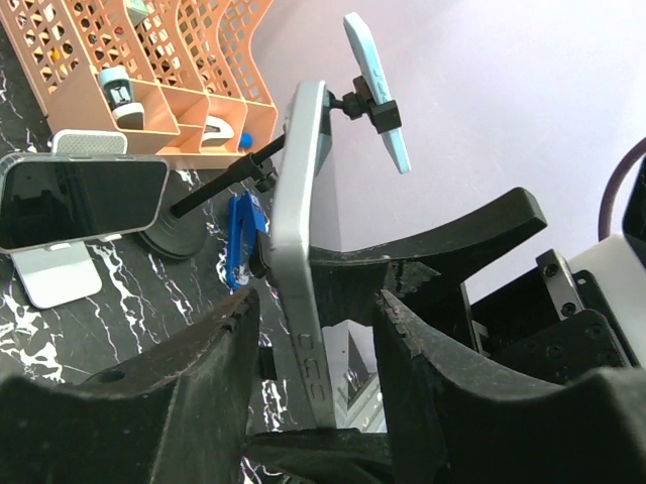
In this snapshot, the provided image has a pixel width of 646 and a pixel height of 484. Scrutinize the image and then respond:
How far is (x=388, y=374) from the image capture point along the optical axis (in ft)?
0.384

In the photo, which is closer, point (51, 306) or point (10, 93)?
point (51, 306)

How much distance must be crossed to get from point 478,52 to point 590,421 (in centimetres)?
72.3

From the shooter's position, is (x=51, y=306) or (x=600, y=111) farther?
(x=600, y=111)

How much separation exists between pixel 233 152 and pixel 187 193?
4.15 inches

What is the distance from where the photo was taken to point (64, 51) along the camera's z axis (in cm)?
43.2

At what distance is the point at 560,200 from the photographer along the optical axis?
0.637m

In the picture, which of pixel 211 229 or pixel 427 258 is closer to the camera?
pixel 427 258

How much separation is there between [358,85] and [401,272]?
275mm

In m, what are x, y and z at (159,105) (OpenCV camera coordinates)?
(-0.182, -0.153, 0.486)

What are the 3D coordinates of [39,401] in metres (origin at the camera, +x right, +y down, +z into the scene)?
(-0.026, 0.015, 0.040)

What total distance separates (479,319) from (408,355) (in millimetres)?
125

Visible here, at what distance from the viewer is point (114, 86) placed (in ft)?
1.361

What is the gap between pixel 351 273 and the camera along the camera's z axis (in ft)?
0.642

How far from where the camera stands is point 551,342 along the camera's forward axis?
16.0 cm

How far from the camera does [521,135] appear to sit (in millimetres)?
648

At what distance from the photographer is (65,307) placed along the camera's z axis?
1.287 ft
